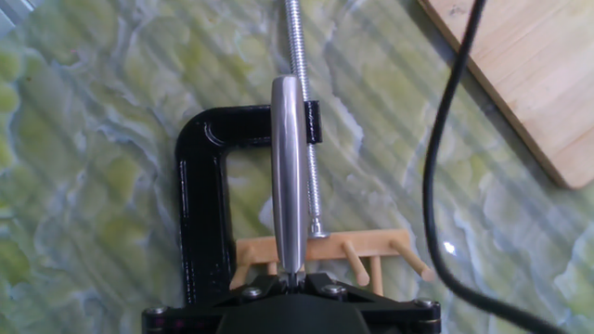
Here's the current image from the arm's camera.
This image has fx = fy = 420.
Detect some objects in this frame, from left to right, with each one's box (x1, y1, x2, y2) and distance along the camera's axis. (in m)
wooden peg rack: [230, 229, 435, 295]; 0.377 m
wooden cutting board: [419, 0, 594, 188]; 0.371 m

